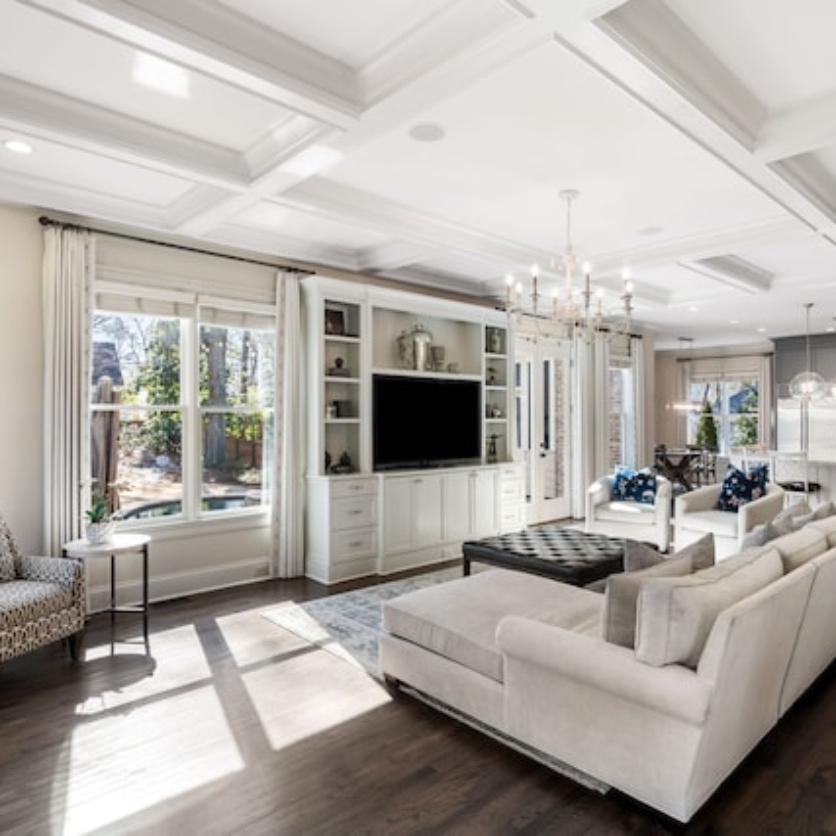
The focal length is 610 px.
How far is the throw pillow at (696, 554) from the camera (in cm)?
278.2
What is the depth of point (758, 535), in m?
3.389
